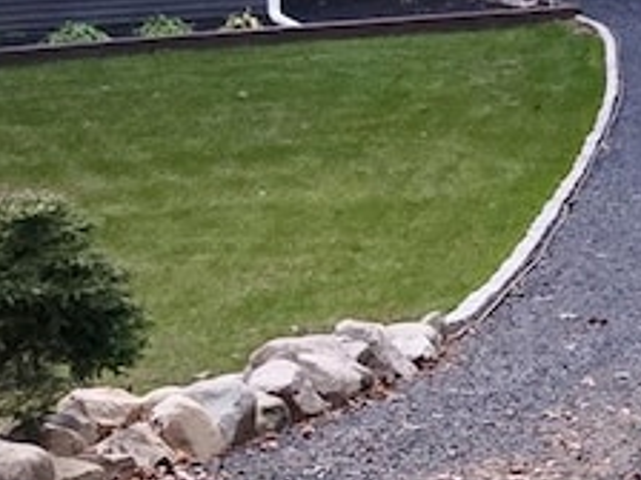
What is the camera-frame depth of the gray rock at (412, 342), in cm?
1190.6
